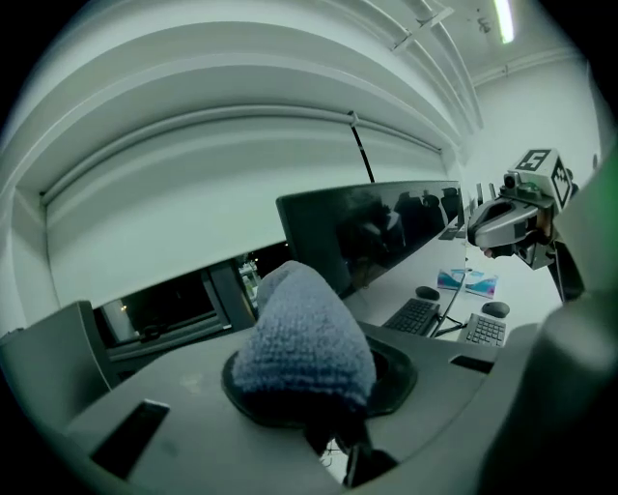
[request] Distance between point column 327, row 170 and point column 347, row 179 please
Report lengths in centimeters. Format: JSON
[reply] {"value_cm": 11.3}
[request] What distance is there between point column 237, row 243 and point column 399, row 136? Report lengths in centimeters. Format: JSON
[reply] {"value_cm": 139.3}
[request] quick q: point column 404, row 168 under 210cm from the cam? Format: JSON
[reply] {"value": true}
